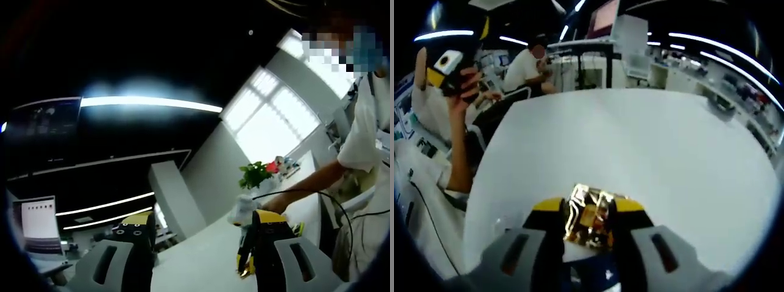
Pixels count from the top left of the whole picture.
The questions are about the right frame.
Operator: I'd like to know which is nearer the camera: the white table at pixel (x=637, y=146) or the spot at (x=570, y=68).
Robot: white table at pixel (x=637, y=146)
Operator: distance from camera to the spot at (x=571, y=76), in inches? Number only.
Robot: 59.6
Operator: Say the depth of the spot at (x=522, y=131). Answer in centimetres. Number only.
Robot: 22.0
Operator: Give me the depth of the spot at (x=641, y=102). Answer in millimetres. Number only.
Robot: 330
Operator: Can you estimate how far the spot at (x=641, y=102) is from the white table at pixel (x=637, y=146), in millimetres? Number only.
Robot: 201
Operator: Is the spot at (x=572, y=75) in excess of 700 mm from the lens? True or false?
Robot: true
